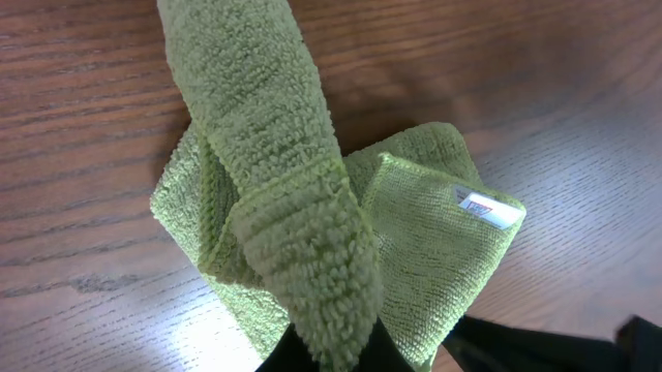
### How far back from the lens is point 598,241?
314 mm

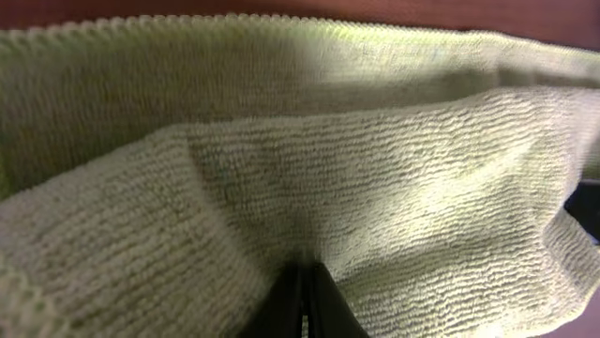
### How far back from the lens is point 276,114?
105 mm

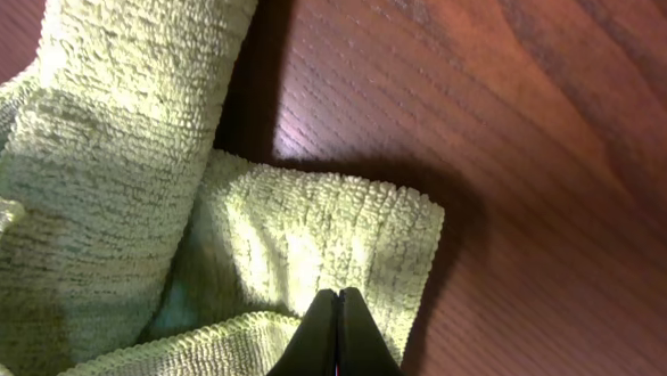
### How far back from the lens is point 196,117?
115 mm

